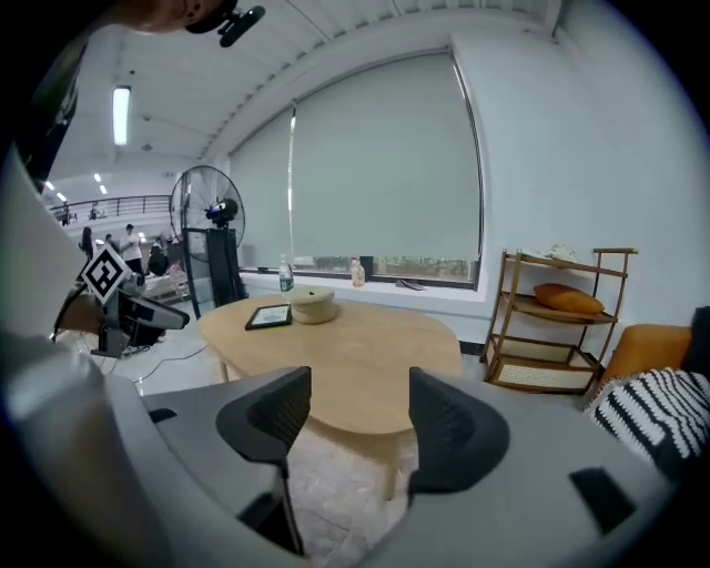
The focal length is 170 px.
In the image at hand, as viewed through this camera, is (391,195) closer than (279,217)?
Yes

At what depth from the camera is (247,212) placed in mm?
2156

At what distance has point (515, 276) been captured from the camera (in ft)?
2.00

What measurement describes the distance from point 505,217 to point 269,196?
7.928 ft

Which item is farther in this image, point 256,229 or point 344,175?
point 256,229

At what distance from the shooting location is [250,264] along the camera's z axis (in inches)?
92.72

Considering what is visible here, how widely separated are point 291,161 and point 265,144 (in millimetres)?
735

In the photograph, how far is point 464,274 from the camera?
124.9 cm

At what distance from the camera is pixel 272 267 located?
210.1cm

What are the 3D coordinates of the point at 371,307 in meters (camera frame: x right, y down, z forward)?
(0.047, 0.103, 0.704)

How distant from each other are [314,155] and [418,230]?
4.335 feet

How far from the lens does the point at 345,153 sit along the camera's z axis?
4.372 ft

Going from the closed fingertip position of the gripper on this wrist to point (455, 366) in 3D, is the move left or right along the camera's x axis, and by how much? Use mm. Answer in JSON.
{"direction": "right", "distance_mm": 216}

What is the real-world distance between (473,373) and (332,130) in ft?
7.71

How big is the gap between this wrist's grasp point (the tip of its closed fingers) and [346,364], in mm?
279

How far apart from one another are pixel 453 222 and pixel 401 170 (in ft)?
1.89

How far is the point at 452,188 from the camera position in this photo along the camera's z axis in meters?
1.04

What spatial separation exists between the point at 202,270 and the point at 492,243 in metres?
3.66

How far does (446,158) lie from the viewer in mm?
1001

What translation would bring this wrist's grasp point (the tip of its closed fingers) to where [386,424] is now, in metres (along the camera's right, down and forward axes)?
(0.046, 0.156, 0.100)

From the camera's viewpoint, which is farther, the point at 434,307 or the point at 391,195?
the point at 391,195

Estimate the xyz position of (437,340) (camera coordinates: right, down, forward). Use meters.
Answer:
(0.217, 0.158, 0.435)

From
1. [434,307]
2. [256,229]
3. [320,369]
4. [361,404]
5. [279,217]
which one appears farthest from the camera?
[256,229]

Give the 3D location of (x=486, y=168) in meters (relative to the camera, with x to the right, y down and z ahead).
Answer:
(0.822, -0.751, 0.817)

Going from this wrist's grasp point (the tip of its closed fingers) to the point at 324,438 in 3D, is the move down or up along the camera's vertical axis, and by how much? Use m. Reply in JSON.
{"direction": "down", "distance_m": 0.203}

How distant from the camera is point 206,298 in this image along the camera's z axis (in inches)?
92.79

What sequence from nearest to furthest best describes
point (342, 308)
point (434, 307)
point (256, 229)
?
point (342, 308) → point (434, 307) → point (256, 229)
